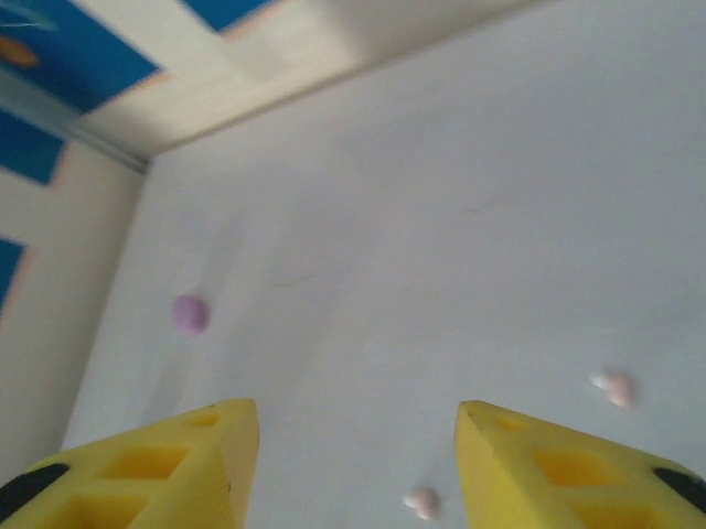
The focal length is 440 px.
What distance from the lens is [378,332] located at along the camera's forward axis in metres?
0.422

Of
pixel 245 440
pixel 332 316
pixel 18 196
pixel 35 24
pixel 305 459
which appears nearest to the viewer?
pixel 245 440

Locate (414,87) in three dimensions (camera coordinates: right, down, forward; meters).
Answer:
(0.074, -0.208, 0.507)

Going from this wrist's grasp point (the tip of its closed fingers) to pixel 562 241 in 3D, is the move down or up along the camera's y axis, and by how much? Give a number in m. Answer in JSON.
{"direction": "up", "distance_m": 0.052}

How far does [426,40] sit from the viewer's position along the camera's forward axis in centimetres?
53.4

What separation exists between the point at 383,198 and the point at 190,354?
329 mm

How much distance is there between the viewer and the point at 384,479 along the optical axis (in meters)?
0.368

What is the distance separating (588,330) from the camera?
0.318 metres

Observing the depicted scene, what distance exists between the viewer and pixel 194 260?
0.646 meters

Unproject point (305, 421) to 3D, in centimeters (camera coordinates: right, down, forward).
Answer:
(-4.6, 15.8, 43.4)

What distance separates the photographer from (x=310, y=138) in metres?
0.585

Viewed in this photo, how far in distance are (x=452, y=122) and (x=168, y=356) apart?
47.9cm

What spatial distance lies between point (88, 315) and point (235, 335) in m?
0.417

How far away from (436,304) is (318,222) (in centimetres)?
19.3

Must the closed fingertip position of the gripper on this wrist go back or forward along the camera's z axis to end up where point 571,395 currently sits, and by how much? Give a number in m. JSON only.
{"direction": "forward", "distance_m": 0.216}

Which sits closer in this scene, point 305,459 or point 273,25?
point 305,459

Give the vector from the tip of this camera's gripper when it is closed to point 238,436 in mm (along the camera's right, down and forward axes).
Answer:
(-22, -1, -14)

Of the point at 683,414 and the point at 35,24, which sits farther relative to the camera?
the point at 35,24

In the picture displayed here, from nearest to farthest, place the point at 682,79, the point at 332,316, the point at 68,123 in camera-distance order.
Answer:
the point at 682,79 → the point at 332,316 → the point at 68,123

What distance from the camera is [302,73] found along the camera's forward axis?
2.014 ft

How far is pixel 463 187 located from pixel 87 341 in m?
0.720

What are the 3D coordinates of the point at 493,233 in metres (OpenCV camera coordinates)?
(0.128, -0.028, 0.388)

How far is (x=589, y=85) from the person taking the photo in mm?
383

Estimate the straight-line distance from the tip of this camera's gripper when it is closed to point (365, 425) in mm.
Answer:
322

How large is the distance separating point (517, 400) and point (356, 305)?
180 millimetres

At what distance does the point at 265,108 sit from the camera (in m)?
0.693

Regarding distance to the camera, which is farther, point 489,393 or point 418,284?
point 418,284
